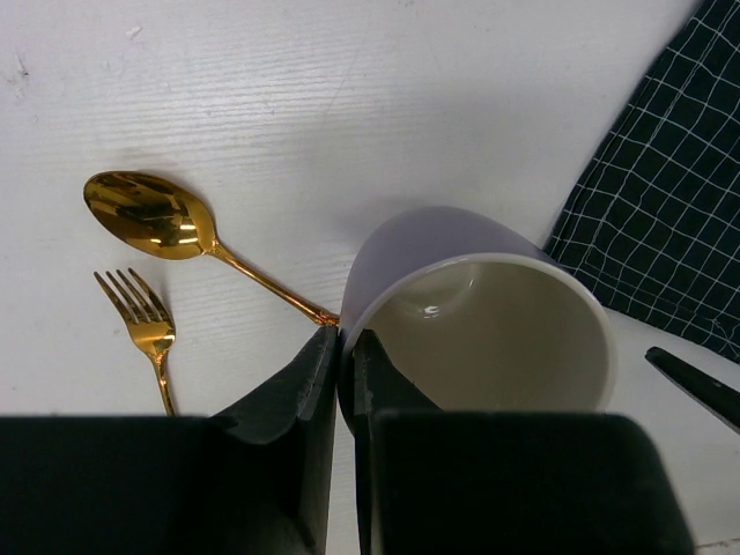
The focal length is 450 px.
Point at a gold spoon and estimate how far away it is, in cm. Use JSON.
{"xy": [153, 214], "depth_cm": 22.9}
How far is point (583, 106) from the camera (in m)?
0.258
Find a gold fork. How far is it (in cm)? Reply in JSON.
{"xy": [150, 324], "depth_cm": 26.9}
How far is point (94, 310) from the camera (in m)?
0.266
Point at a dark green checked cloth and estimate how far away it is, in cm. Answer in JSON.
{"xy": [645, 231], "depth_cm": 28.3}
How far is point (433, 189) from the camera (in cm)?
26.4
